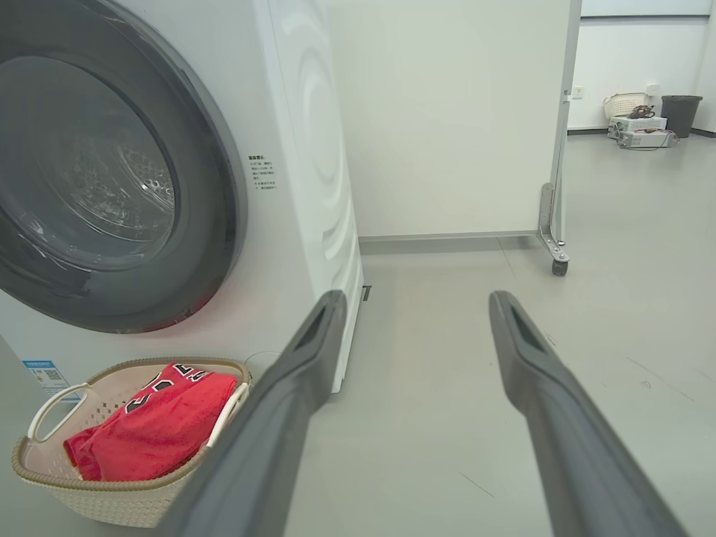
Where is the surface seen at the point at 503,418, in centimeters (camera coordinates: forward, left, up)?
(56.8, -24.0, -24.9)

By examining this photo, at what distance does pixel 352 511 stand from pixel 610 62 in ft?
11.88

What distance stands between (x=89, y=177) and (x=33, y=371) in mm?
437

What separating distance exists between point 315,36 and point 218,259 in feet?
1.42

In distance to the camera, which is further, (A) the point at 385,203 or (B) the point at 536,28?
(A) the point at 385,203

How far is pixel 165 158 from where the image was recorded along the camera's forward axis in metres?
0.50

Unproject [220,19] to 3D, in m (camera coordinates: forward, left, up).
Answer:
(0.452, 0.154, 0.280)

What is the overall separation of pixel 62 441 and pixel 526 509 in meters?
0.69

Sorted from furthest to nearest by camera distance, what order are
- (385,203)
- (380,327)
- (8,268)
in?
(385,203) → (380,327) → (8,268)

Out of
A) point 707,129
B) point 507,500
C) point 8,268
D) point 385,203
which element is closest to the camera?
point 507,500

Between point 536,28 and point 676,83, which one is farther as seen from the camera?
point 676,83

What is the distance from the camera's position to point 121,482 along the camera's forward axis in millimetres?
457

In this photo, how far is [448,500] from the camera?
473 mm

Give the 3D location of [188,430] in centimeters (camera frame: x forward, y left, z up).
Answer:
(51.8, 23.4, -22.4)

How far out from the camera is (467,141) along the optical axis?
3.391 ft

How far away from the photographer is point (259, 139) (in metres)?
0.50

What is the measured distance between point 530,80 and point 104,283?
1036 mm

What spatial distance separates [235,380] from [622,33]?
3.63 metres

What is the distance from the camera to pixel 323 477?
549 mm

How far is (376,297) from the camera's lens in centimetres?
101.2

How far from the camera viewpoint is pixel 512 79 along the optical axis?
95.0cm

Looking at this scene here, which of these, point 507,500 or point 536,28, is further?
point 536,28

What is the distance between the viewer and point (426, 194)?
112.1cm
